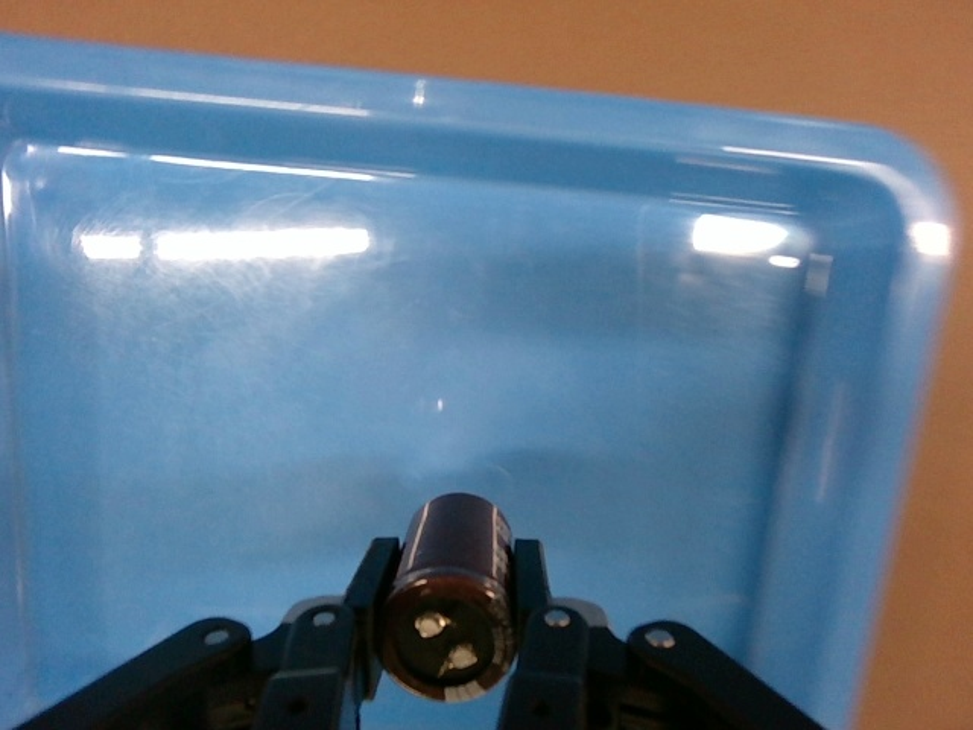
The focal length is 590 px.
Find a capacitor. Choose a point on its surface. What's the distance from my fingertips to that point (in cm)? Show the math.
Where the fingertips would meet: pixel (454, 594), depth: about 16.4 cm
Capacitor: pixel (453, 584), depth: about 12.3 cm
Forward = object depth - fingertip depth = 12.3 - 16.4 = -4.1 cm
Right of the fingertips: about 0.3 cm
Down from the fingertips: about -1.8 cm
Straight-line distance = sqrt(forward^2 + right^2 + down^2) = sqrt((-4.1)^2 + 0.3^2 + (-1.8)^2) = 4.5 cm
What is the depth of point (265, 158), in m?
0.196
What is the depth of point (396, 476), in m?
0.219
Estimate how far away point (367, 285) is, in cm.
20.6
